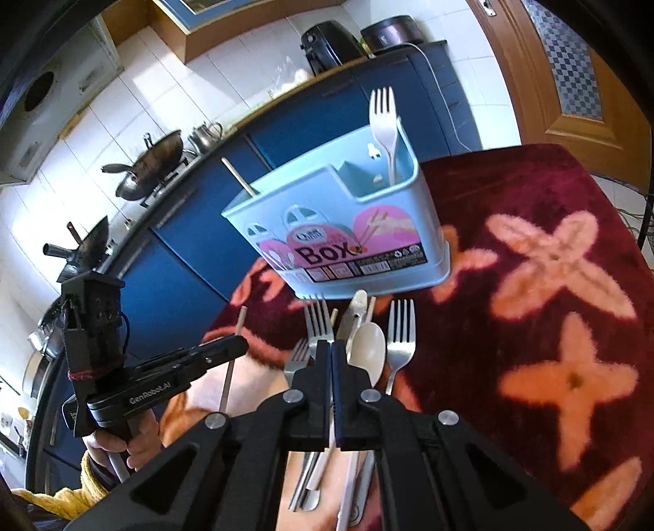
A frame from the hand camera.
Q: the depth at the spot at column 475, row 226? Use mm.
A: Around 233 mm.
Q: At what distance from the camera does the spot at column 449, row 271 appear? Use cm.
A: Around 21.8 cm.
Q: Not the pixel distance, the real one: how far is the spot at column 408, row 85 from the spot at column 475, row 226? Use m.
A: Around 1.001 m.
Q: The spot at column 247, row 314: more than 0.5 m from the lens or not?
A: No.
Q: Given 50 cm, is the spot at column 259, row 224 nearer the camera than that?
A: Yes.
